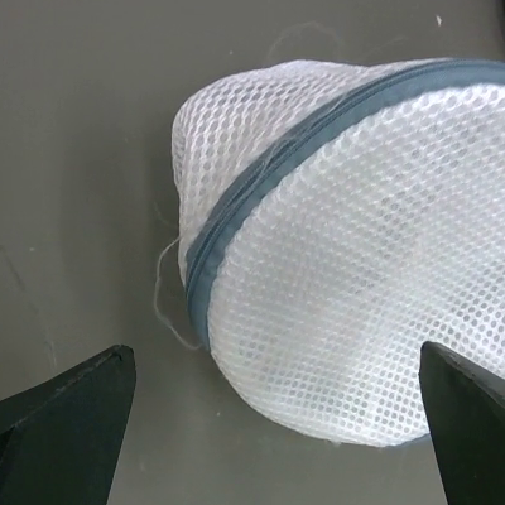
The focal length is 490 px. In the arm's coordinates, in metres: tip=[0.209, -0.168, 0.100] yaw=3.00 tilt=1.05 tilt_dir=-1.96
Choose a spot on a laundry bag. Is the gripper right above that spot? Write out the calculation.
Laundry bag: at (375, 210)
Going straight down, the gripper lands at: (248, 356)
Gap right in the picture ≈ 0.027 m
Gap up in the picture ≈ 0.044 m
Picture right, in the arm's axes = (cos(yaw), sin(yaw)) = (cos(3.00), sin(3.00)) = (-0.990, 0.141)
Picture up, in the arm's axes = (-sin(yaw), cos(yaw)) = (-0.141, -0.990)
Move = gap right × picture right + gap up × picture up = 0.027 × (-0.990, 0.141) + 0.044 × (-0.141, -0.990) = (-0.033, -0.040) m
Goal = tip + move = (0.209, -0.168) + (-0.033, -0.040) = (0.176, -0.208) m
Distance to move = √((-0.033)² + (-0.040)²) = 0.052 m
Lined up (within 0.02 m)? 0.052 ≥ 0.02, so no
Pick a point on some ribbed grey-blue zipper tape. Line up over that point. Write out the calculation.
Ribbed grey-blue zipper tape: at (328, 121)
Going straight down, the gripper lands at: (248, 356)
Gap right in the picture ≈ 0.004 m
Gap up in the picture ≈ 0.062 m
Picture right, in the arm's axes = (cos(yaw), sin(yaw)) = (cos(3.00), sin(3.00)) = (-0.990, 0.141)
Picture up, in the arm's axes = (-sin(yaw), cos(yaw)) = (-0.141, -0.990)
Move = gap right × picture right + gap up × picture up = 0.004 × (-0.990, 0.141) + 0.062 × (-0.141, -0.990) = (-0.013, -0.061) m
Goal = tip + move = (0.209, -0.168) + (-0.013, -0.061) = (0.196, -0.229) m
Distance to move = √((-0.013)² + (-0.061)²) = 0.062 m
Lined up already (within 0.02 m)? 0.062 ≥ 0.02, so no
